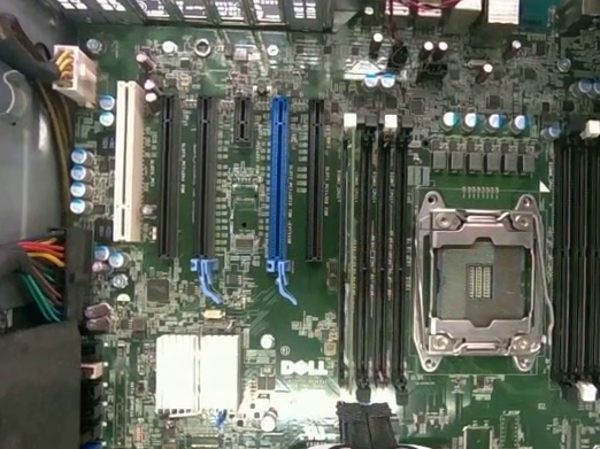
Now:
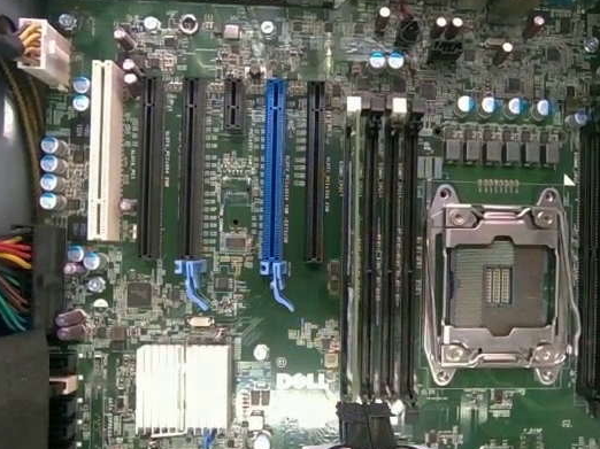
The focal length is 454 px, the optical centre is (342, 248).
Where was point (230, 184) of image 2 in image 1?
[239, 191]
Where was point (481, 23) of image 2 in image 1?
[464, 46]
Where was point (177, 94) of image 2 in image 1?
[192, 110]
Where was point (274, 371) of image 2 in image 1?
[278, 358]
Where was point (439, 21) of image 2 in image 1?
[427, 45]
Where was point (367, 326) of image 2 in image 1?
[362, 318]
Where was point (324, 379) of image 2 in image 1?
[324, 366]
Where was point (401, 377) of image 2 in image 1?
[393, 363]
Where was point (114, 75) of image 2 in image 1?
[136, 94]
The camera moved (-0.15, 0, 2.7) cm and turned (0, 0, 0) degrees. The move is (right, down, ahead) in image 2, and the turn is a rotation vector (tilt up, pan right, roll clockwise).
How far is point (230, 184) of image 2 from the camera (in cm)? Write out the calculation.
Match in image 1: (239, 191)
Lens distortion: small
With the camera's turn undone = (239, 191) rotated by (0, 0, 0) degrees = (239, 191)
Shift in x = 239 - 230 = 9 px, too small to triangulate
Depth ≈ 23.2 cm
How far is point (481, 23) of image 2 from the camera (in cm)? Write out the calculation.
Match in image 1: (464, 46)
Lens distortion: small
With the camera's turn undone = (464, 46) rotated by (0, 0, 0) degrees = (464, 46)
Shift in y = 46 - 23 = 23 px
Pixels from centre = 46 - 248 = -202 px
Depth = (focal length * move down - pixels from centre * move ahead) / shift = (454 * 0 - (-202) * 2.7) / 23 = (0 - (-545.4)) / 23 = 545.4 / 23 = 23.7 cm
